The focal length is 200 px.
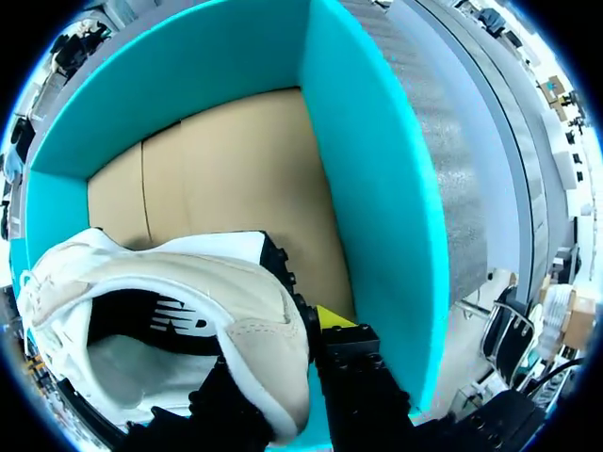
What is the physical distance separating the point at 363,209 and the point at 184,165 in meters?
0.19

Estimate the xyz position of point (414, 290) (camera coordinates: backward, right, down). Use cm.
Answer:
(-7.9, 5.3, 2.8)

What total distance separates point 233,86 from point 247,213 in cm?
13.8

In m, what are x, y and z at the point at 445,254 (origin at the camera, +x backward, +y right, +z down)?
(-0.062, 0.056, 0.009)

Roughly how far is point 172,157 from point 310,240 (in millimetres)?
180

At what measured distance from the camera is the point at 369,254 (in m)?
0.13

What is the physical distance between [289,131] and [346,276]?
16.1 centimetres

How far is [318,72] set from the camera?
0.391 feet

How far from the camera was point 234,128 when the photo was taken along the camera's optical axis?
0.607ft

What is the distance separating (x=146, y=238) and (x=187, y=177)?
8.8cm

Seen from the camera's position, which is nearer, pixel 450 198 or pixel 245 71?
pixel 245 71

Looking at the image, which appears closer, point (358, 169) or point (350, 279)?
point (358, 169)

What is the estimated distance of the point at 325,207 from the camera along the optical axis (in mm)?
193

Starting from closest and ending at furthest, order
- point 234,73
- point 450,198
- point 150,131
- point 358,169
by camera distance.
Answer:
point 358,169, point 234,73, point 150,131, point 450,198

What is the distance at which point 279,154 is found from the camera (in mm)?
189

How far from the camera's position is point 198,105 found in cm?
17.0

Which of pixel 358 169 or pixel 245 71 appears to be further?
pixel 245 71

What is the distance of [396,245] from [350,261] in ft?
0.31

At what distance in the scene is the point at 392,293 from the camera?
0.10 m

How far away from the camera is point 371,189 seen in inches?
4.12

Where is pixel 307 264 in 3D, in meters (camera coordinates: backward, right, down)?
(-0.193, 0.007, 0.033)

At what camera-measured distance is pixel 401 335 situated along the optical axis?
0.10m

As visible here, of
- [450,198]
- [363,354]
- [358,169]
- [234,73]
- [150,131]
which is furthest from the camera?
[450,198]
